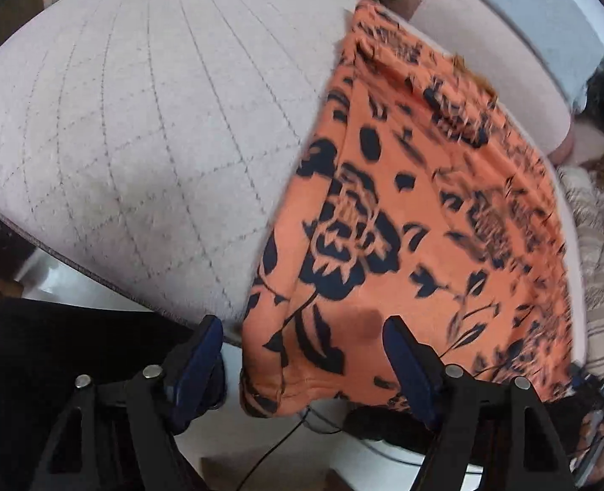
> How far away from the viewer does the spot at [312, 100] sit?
Looks like 16.9 centimeters.
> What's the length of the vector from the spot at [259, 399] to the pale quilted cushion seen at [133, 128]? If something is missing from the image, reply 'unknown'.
Approximately 17.1 centimeters.
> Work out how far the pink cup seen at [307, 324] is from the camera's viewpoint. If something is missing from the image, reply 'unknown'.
unknown
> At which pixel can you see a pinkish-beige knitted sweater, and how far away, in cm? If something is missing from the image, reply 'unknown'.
unknown
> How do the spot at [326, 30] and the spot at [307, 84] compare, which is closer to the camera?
I'd say the spot at [307, 84].
